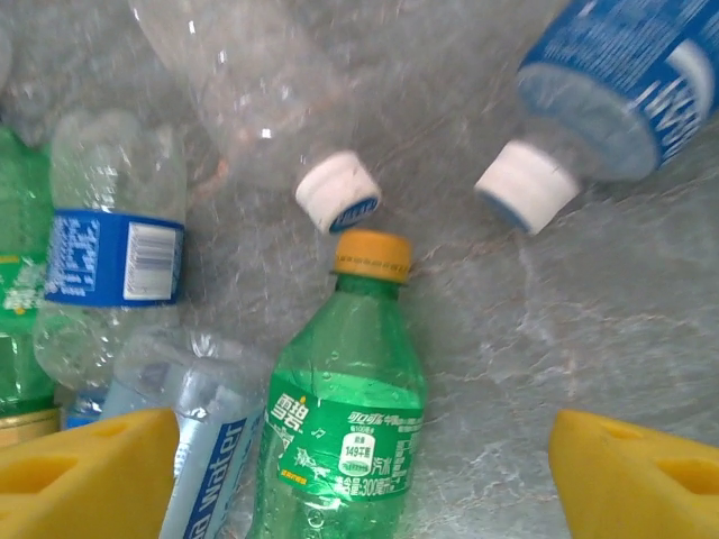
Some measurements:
- Counting whichever dimension is longest, which is bigger, the orange cap at (367, 253) or the Pocari Sweat bottle at (118, 176)?
- The Pocari Sweat bottle comes out bigger.
- Please compare the green plastic bottle at (348, 393) and the Pocari Sweat bottle at (118, 176) and say which is nearer to the camera.
- That would be the green plastic bottle.
- Give me the width of the orange cap at (367, 253), please.
- Close to 1.8 cm.
- Not the pixel distance, the real one: how far is the orange cap at (367, 253) from the green plastic bottle at (348, 393)?
- 5.1 cm or so.
